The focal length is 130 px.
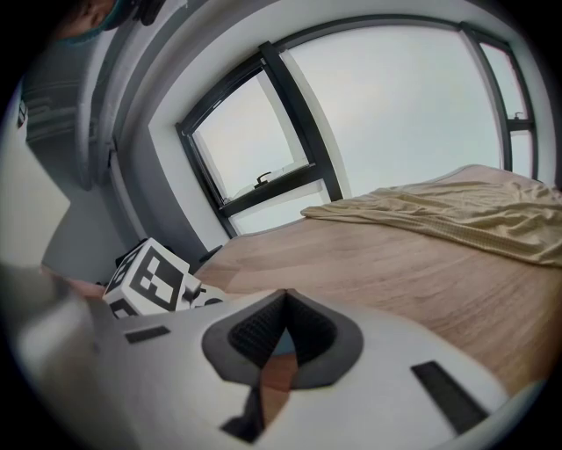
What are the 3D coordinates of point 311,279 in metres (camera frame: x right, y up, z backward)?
(0.054, -0.115, -0.255)

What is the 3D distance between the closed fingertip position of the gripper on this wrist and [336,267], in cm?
18.8

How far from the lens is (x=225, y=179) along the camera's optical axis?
1036 mm

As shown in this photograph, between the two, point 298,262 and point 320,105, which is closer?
point 298,262

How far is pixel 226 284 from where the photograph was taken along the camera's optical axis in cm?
35.8

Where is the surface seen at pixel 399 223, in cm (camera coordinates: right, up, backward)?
(27.1, -0.3, -25.4)

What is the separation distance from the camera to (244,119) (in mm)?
777

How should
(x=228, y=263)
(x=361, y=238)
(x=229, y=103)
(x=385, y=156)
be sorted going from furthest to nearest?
(x=229, y=103) → (x=385, y=156) → (x=228, y=263) → (x=361, y=238)

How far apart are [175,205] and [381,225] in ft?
3.847

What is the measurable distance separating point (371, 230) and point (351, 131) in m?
0.694

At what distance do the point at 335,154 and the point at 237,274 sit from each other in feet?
2.647

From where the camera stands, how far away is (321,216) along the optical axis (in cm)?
49.5

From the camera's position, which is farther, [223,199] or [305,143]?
[223,199]

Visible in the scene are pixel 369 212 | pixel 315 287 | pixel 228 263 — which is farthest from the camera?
pixel 228 263

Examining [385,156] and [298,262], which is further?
[385,156]

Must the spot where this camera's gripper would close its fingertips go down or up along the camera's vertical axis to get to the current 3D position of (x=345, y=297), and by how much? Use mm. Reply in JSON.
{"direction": "down", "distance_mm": 66}

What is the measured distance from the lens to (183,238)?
94.6 cm

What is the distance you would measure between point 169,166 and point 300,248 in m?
1.087

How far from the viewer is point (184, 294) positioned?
0.124 m

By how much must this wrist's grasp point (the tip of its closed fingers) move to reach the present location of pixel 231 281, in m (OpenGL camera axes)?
(-0.153, -0.124, -0.256)

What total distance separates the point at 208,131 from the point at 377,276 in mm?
1330

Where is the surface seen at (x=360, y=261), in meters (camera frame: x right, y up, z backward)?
(0.149, -0.077, -0.235)

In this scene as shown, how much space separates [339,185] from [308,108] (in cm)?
47.0

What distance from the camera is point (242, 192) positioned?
103.4cm

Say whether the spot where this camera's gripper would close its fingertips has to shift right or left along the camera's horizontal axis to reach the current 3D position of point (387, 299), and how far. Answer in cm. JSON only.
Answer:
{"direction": "right", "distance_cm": 15.4}

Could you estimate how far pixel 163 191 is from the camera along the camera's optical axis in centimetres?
78.4

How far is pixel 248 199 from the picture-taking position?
3.266 feet
